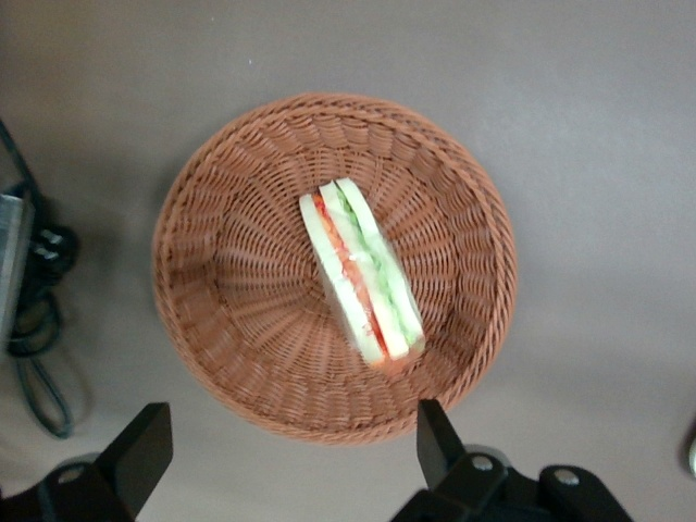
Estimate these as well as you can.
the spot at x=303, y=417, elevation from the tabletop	1.6 inches
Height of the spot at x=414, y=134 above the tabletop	2.2 inches
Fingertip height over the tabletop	9.1 inches
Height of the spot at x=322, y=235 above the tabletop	2.8 inches
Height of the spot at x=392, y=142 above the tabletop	1.3 inches
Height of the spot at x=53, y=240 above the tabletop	0.9 inches
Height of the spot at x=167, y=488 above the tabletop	0.0 inches
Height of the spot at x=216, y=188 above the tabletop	1.2 inches
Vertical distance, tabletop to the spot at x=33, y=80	0.0 inches
